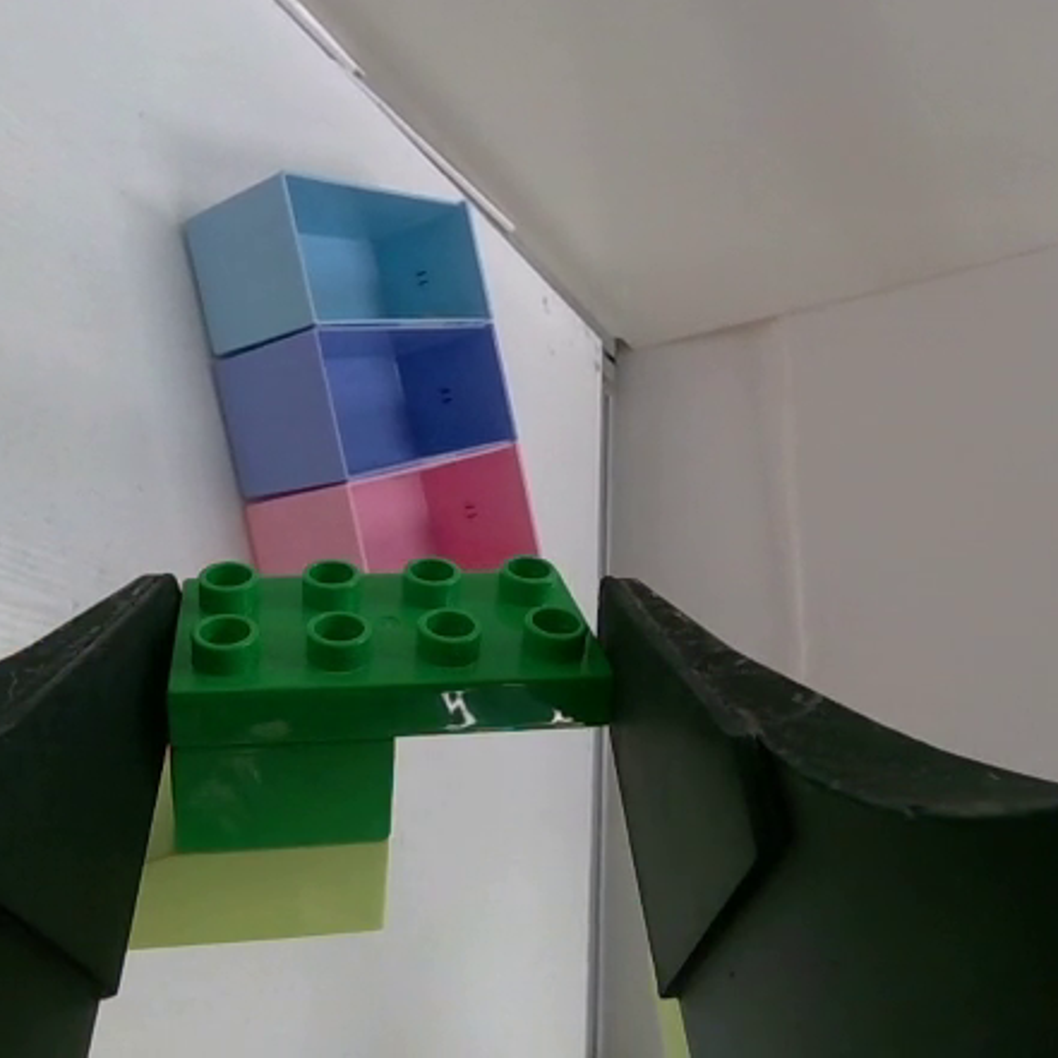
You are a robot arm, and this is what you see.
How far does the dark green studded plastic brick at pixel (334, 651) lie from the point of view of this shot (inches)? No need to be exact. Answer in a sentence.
It's roughly 5in from the lens.
